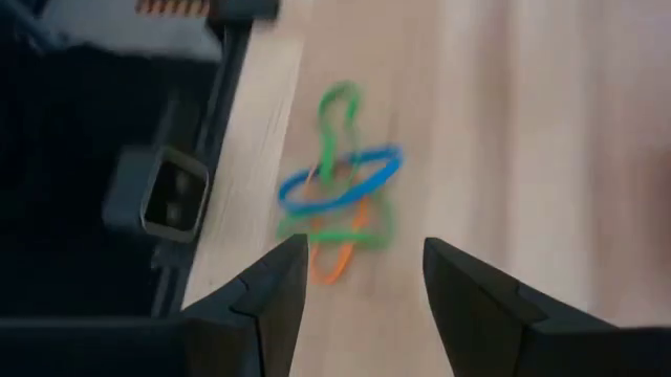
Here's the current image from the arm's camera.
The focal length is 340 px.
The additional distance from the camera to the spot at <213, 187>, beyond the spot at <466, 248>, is 3.8 cm.
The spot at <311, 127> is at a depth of 22.2 cm.
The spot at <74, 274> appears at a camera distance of 23.3 cm.
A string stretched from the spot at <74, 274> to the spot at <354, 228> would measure 19.8 cm.
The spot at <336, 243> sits 19.6 cm from the camera.
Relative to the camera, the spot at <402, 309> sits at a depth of 18.1 cm.
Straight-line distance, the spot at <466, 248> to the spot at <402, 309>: 4.8 cm.
